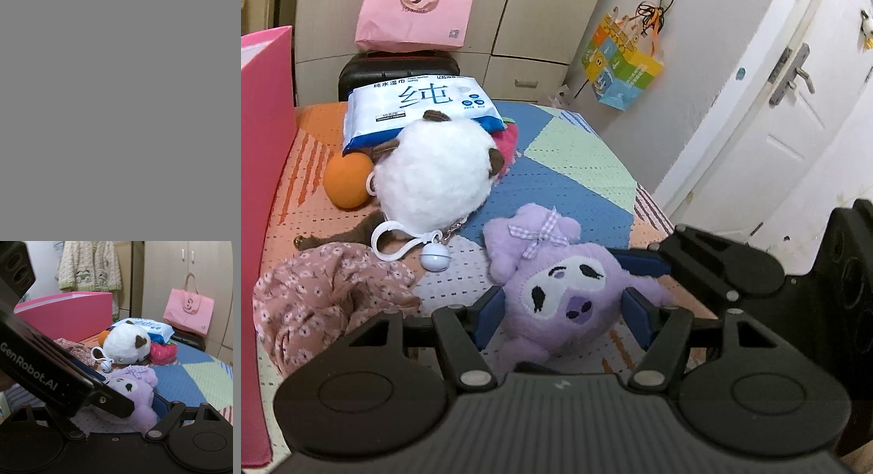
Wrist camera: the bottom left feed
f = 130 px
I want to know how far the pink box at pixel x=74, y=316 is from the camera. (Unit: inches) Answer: 11.1
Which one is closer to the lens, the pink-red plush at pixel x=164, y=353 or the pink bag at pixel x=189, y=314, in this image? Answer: pink-red plush
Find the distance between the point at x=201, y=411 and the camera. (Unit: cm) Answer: 7.0
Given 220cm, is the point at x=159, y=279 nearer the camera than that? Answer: Yes.
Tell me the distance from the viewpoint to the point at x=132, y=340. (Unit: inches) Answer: 7.9
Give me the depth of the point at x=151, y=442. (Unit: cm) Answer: 4.8
